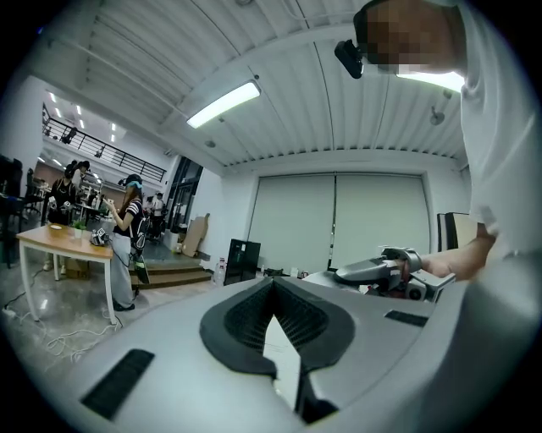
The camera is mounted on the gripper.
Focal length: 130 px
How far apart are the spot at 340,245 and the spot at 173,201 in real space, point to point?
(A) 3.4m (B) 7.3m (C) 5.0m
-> B
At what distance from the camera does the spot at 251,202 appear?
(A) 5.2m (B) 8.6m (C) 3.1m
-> C
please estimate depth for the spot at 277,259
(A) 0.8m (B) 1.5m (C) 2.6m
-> C
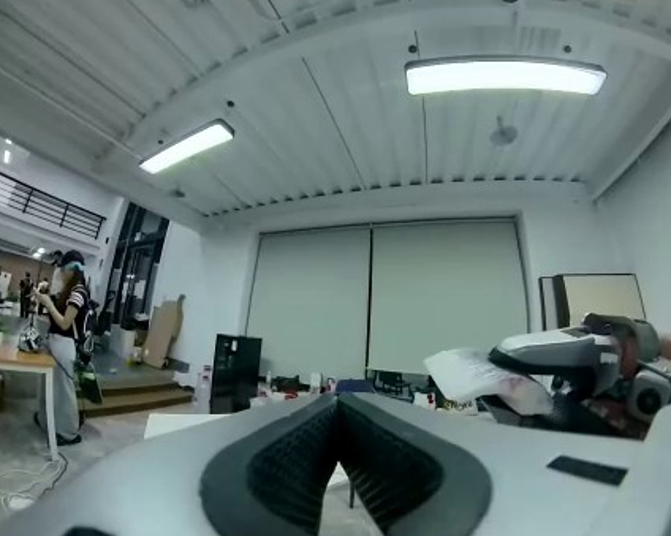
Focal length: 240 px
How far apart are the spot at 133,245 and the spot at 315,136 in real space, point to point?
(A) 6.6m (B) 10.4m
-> A
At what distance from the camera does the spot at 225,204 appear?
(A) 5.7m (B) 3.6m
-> B
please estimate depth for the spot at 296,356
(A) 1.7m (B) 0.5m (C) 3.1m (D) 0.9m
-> C
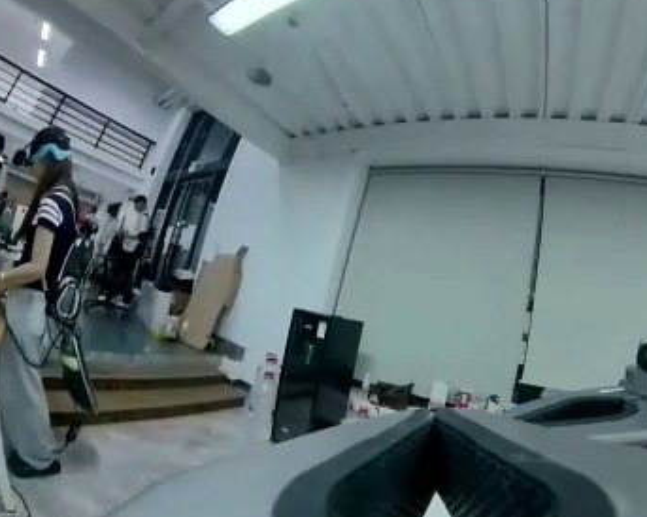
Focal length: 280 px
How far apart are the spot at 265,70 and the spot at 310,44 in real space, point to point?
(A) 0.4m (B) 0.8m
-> A
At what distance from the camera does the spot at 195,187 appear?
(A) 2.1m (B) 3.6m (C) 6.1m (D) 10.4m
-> C
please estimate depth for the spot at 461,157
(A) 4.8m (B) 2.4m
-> B
